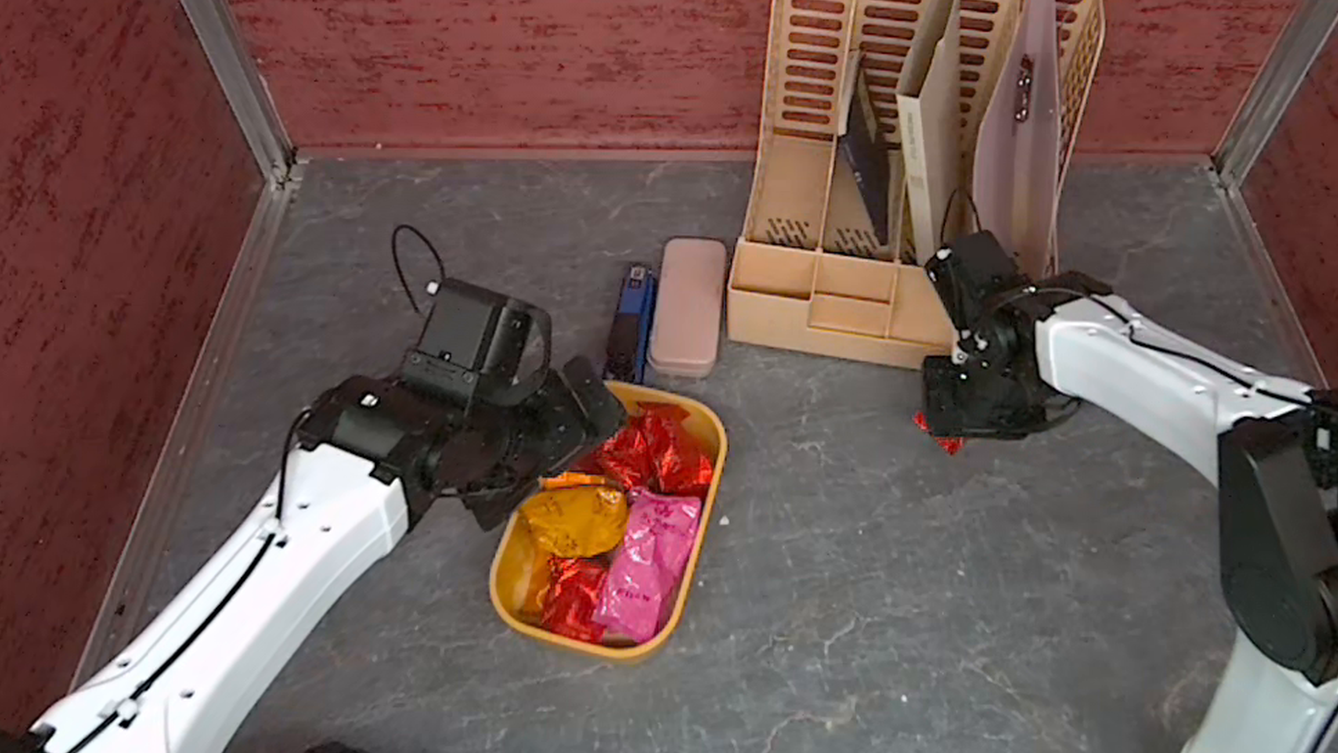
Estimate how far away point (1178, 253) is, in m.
1.151
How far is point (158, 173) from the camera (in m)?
1.013
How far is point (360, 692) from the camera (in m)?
0.839
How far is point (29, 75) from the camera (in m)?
0.821
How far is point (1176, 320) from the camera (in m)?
1.100
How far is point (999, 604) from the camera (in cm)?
89.2
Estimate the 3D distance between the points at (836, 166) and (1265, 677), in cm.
64.3
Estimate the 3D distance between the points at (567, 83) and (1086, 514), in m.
0.732
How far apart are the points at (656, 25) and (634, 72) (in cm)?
7.5
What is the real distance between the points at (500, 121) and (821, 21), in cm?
41.4
